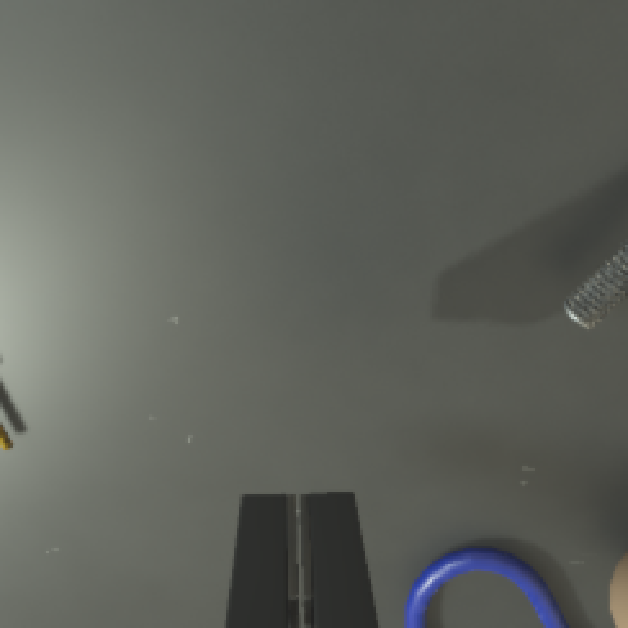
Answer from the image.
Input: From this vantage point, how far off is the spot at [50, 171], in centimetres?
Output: 13.8cm from the camera.
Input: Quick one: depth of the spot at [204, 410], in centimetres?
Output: About 16.9cm.
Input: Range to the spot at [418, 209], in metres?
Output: 0.140m, roughly.
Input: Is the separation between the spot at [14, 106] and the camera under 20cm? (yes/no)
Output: yes
